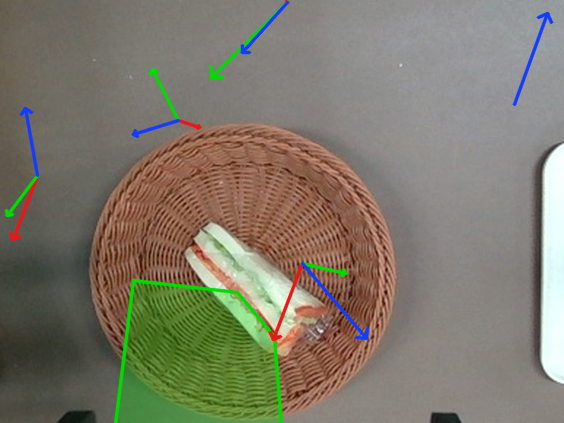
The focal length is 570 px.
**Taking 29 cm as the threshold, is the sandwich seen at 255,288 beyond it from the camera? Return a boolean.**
True

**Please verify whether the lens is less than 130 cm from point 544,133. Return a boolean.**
True

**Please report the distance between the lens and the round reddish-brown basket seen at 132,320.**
Roughly 57.6 cm from the viewpoint.

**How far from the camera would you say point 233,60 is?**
Approximately 56.7 cm.

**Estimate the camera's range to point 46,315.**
Estimated at 61.3 cm.

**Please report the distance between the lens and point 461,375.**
Point 461,375 sits about 60.7 cm away.

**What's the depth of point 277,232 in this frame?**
57.2 cm, roughly.

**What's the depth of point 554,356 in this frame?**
I'd say 59.6 cm.

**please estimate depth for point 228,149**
It's about 54.1 cm away.

